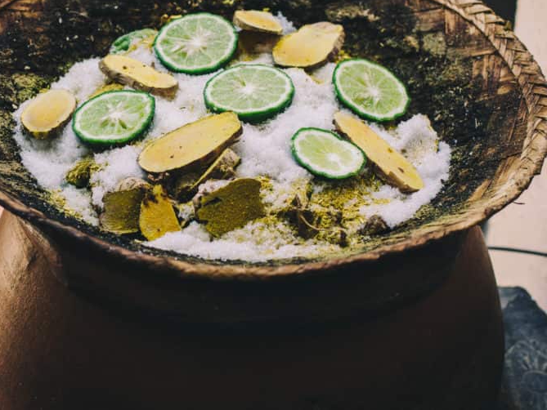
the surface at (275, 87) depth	629 millimeters
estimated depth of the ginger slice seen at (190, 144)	594 millimeters
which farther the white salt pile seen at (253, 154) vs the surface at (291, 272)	the white salt pile seen at (253, 154)
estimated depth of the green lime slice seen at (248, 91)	626 millimeters
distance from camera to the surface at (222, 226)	566 millimeters
